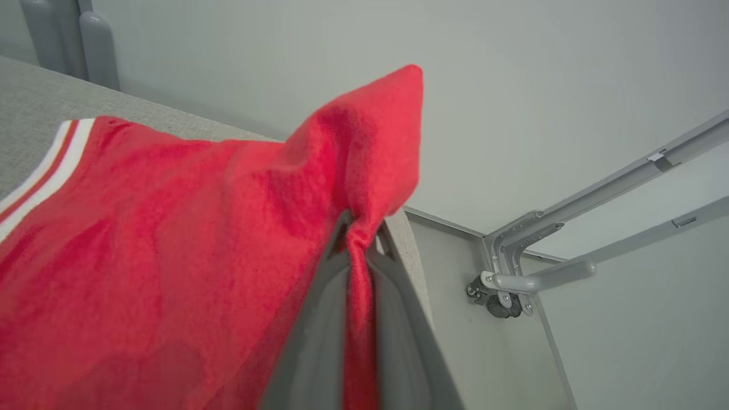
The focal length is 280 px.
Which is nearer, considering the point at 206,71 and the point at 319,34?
the point at 319,34

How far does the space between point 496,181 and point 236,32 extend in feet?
1.852

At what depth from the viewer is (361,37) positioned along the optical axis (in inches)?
15.70

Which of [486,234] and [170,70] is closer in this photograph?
[170,70]

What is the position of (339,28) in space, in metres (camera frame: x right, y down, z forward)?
(-0.033, -0.244, 0.388)

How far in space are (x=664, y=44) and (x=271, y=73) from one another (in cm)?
57.5

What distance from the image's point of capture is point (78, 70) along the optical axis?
0.398m

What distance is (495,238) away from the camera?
2.423 feet

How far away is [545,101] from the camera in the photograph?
0.458 meters

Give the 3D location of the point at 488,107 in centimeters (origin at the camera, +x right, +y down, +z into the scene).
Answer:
(21.9, -16.3, 47.7)

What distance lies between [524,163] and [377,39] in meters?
0.386

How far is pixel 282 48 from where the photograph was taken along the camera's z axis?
1.335 ft

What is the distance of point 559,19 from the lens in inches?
14.37

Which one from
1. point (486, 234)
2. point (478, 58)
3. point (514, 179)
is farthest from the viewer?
point (486, 234)

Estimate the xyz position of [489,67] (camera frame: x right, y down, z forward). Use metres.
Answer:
(0.198, -0.209, 0.427)

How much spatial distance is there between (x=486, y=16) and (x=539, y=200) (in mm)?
464

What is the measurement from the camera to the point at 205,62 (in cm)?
41.8

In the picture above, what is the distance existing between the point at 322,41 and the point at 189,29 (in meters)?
0.185

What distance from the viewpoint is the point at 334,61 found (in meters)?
0.425

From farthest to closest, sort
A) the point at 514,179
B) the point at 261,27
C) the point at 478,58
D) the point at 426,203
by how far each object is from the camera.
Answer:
the point at 426,203 > the point at 514,179 > the point at 478,58 > the point at 261,27

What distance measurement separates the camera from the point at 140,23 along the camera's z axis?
0.366 metres

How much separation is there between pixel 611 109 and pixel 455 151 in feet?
0.869

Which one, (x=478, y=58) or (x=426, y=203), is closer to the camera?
(x=478, y=58)
